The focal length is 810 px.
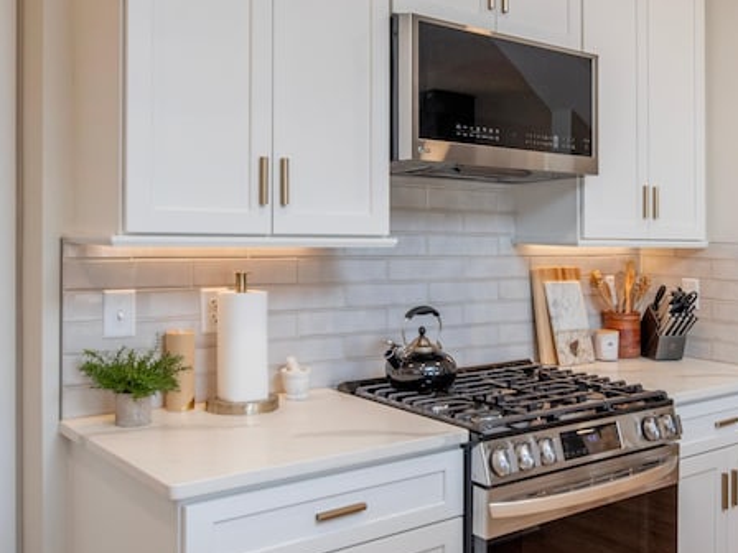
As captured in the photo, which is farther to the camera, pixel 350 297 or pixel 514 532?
pixel 350 297

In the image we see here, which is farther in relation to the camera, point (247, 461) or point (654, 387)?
point (654, 387)

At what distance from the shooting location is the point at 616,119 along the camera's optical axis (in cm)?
264

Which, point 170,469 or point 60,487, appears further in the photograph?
point 60,487

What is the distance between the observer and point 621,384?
240 centimetres

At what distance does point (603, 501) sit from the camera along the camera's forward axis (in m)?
2.11

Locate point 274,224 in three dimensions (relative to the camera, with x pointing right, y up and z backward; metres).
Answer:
(-0.23, 0.12, -1.94)

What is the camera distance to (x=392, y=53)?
6.95 ft

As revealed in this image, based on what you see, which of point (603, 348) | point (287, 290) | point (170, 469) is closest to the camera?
point (170, 469)

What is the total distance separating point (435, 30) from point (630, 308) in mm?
1493

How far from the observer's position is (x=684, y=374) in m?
2.72

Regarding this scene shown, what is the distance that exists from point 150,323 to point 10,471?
49 cm

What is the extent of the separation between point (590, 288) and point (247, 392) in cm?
156

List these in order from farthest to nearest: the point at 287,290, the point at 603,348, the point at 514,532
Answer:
the point at 603,348, the point at 287,290, the point at 514,532

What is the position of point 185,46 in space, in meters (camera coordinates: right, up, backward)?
(-0.41, 0.51, -1.80)

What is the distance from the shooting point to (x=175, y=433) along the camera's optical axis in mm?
1895

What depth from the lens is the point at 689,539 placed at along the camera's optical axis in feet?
7.99

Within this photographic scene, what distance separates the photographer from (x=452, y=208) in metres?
2.69

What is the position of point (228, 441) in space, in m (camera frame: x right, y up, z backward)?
(-0.31, -0.37, -1.82)

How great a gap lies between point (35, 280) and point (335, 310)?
32.9 inches

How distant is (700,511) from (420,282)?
1.13 meters

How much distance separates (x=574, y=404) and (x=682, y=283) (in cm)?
118

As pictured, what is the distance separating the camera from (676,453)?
2.29 metres
